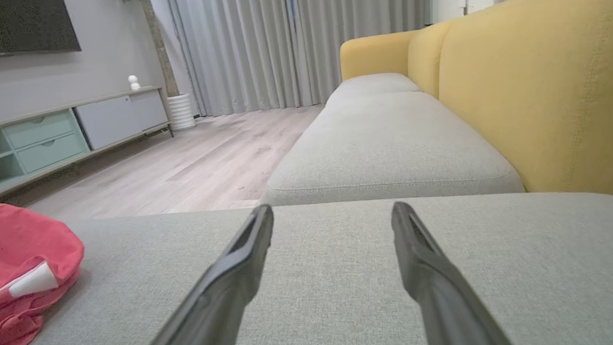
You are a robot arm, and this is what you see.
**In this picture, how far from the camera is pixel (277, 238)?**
38 cm

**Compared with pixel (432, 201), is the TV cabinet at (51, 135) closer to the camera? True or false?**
False

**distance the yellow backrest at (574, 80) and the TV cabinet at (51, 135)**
252 cm

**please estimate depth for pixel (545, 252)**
29 cm

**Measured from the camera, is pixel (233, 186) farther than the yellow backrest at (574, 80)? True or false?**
True

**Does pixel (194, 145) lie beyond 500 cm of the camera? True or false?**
False

